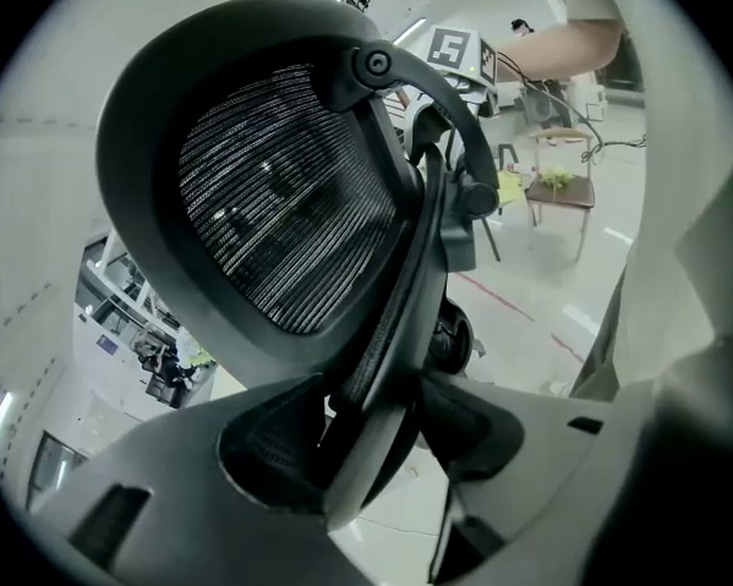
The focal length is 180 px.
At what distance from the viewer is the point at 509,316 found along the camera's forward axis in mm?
954

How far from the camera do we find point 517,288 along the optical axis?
3.308ft

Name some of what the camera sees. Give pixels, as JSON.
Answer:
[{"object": "office chair", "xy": [277, 207]}]

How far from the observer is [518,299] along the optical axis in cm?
97.2

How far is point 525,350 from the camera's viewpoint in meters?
0.802
